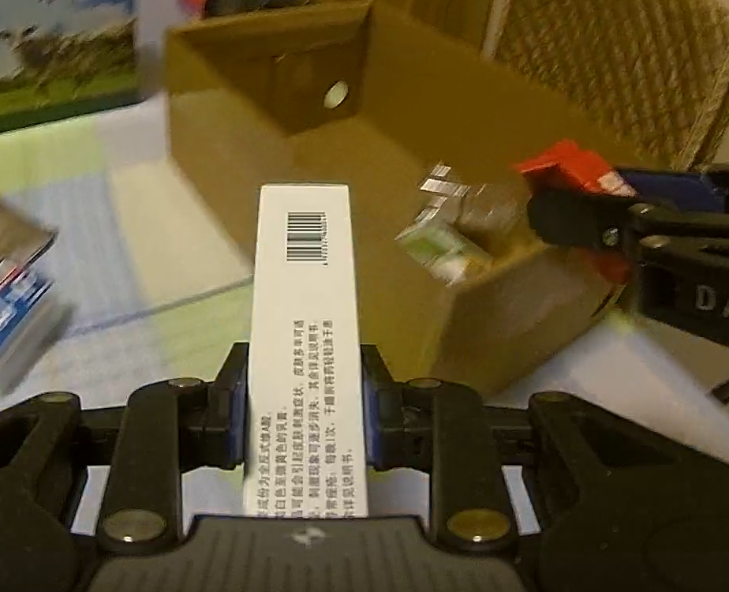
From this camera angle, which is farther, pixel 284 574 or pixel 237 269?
pixel 237 269

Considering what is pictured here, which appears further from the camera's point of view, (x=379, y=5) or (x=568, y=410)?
(x=379, y=5)

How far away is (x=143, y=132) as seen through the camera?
1.738 feet

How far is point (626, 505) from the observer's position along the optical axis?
66 millimetres

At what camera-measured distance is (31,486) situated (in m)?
0.066

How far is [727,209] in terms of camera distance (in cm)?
17.0

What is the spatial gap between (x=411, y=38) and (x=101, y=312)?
35.2 centimetres

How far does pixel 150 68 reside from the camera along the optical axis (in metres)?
0.631

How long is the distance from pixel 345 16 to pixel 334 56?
0.042m

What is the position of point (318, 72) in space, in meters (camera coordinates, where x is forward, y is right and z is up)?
(0.529, -0.042, 0.211)

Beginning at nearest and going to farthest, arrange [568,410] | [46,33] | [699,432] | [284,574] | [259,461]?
[284,574], [568,410], [259,461], [699,432], [46,33]

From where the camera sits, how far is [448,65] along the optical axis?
47.1 centimetres

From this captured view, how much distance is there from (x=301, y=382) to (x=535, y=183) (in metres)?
0.110

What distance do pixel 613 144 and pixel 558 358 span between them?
152mm

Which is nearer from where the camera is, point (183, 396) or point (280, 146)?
point (183, 396)

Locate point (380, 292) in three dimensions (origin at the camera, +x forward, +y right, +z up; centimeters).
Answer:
(28.5, 0.8, 0.2)

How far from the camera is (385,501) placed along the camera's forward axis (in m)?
0.305

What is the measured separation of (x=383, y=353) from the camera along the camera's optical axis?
0.304 meters

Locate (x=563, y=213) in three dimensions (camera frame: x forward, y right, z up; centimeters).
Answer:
(18.2, 6.5, 2.5)

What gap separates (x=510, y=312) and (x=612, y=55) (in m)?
0.669

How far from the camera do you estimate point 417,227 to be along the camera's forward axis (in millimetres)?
429

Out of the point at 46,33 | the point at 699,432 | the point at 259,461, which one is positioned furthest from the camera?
the point at 46,33

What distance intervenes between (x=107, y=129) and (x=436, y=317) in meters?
0.427
